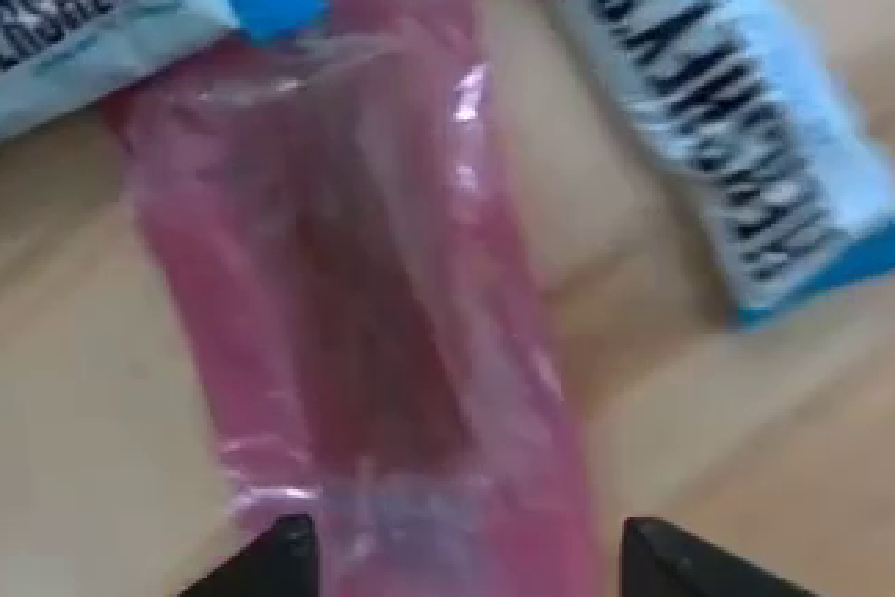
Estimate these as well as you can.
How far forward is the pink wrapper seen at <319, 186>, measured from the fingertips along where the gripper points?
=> 4.5 centimetres ahead.
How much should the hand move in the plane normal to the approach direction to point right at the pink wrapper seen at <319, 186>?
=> Move 2.2 centimetres left and 3.9 centimetres up.
